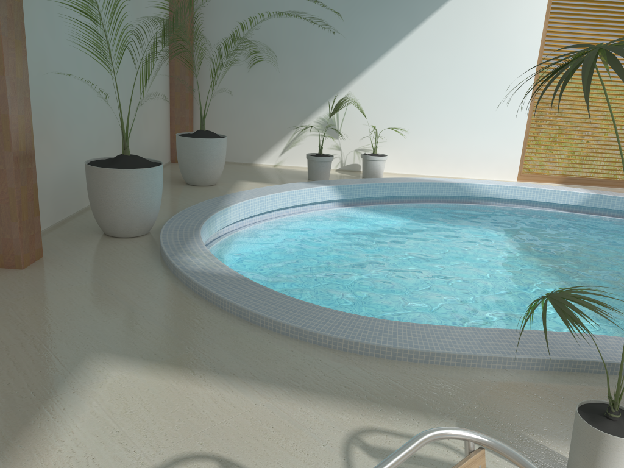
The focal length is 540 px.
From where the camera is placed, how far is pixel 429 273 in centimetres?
520

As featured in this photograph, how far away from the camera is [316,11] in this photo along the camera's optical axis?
834 centimetres

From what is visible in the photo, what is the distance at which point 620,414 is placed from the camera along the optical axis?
2.01 m

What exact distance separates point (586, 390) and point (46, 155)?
4.51 metres

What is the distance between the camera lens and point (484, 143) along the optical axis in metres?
8.84

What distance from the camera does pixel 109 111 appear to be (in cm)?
610

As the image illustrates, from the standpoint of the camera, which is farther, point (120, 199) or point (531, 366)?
point (120, 199)

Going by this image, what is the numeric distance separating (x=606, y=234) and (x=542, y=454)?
567cm

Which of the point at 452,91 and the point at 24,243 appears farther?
the point at 452,91

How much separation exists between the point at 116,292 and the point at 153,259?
683 mm

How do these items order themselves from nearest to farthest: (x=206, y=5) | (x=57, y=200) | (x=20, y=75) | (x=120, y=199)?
1. (x=20, y=75)
2. (x=120, y=199)
3. (x=57, y=200)
4. (x=206, y=5)

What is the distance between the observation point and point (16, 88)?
371cm

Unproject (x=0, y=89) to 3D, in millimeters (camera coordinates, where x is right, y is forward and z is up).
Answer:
(-2069, 3586, 960)

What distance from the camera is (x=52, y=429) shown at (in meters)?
2.27

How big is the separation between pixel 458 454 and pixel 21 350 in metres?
2.25

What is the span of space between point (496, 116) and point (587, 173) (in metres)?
8.14

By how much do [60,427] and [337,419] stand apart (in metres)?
1.19

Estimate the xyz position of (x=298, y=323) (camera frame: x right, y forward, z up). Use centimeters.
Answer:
(-8, 320, -53)

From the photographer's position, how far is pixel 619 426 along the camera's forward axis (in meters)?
1.99

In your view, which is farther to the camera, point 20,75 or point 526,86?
point 526,86

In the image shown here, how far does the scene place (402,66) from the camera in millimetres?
8534

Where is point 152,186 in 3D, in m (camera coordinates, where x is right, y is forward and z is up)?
(-1.39, 4.71, 0.41)

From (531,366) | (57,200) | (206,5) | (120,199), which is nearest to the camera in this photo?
(531,366)
